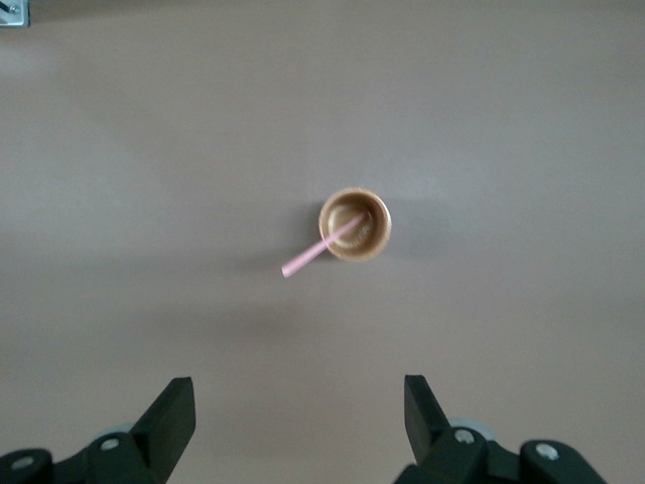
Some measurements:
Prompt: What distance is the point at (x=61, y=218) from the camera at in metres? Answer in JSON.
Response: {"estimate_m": 0.577}

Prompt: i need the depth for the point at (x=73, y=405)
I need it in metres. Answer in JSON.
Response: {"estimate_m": 0.592}

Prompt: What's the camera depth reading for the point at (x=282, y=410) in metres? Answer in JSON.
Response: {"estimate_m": 0.578}

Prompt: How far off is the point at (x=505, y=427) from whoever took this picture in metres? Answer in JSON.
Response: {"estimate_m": 0.566}

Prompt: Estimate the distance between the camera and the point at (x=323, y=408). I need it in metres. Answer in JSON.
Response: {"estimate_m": 0.576}

